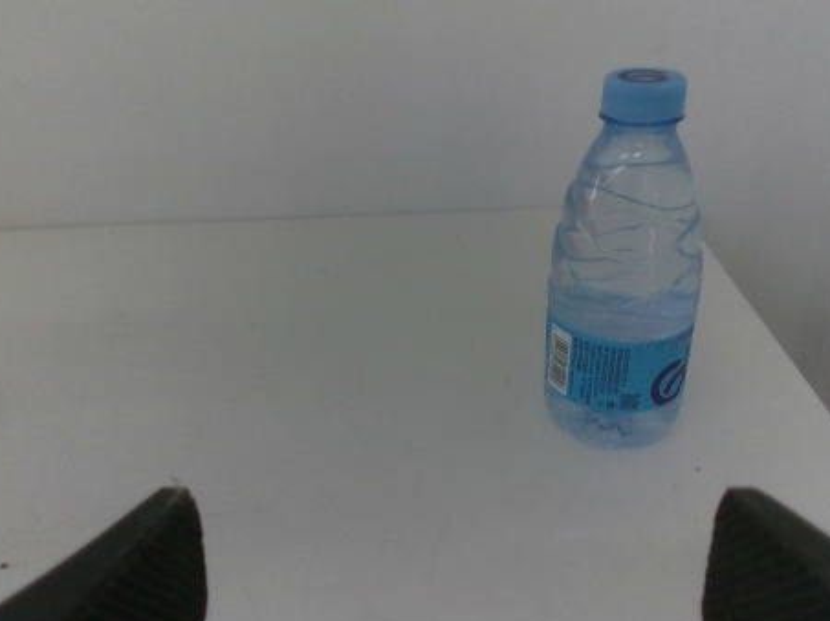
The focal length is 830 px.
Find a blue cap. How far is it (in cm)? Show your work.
Pixel: (642, 90)
Edge pixels: (603, 96), (684, 96)
Size in the image = 684 - 603 = 81 px
True size ~ 2.9 cm
Distance from the camera = focal length * true size / size in the image = 830 * 2.9 / 81 = 29.7 cm
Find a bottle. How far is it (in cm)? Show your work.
Pixel: (625, 250)
Edge pixels: (607, 444), (647, 68)
Size in the image = sqrt((647 - 607)**2 + (444 - 68)**2) = 378 px
True size ~ 16.9 cm
Distance from the camera = focal length * true size / size in the image = 830 * 16.9 / 378 = 37.1 cm
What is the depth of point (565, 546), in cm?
34.3
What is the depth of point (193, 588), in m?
0.113
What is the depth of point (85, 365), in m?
0.473
